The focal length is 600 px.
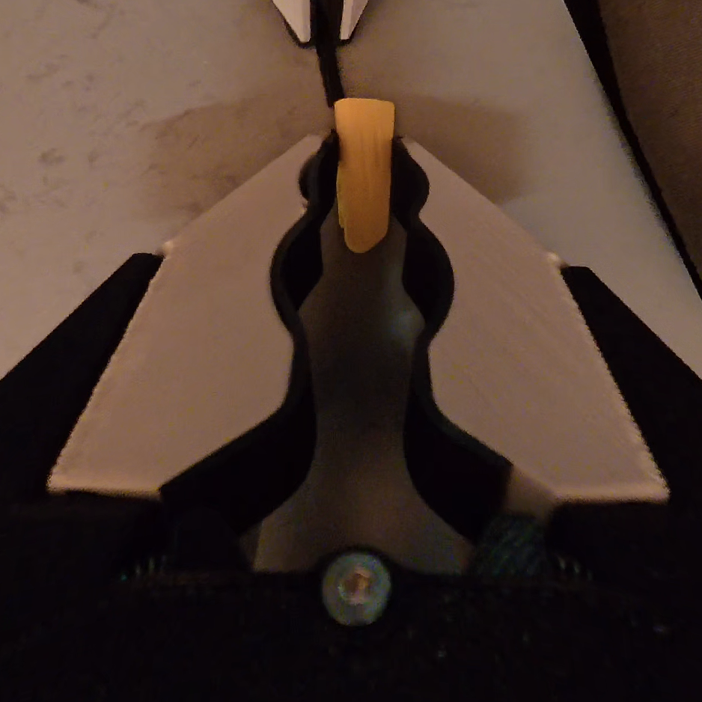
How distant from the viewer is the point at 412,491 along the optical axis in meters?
0.149

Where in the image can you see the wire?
(332, 75)

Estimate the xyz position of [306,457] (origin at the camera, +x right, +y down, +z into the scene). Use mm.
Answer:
(-5, 12, 83)

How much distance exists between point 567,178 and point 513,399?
0.099 meters

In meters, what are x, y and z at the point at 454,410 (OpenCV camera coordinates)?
(0.013, 0.006, 0.075)

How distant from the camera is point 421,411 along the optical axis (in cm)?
7.6

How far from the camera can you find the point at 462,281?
91 millimetres

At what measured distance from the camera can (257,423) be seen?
0.074 m

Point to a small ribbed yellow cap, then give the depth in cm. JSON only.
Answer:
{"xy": [364, 188], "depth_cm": 13.9}

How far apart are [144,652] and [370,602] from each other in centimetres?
1.9

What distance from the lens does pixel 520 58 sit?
0.493 feet

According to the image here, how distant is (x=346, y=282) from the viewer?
0.482 feet

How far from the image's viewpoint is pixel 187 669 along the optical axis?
0.180ft

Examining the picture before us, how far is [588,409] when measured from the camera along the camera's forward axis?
7.6 centimetres
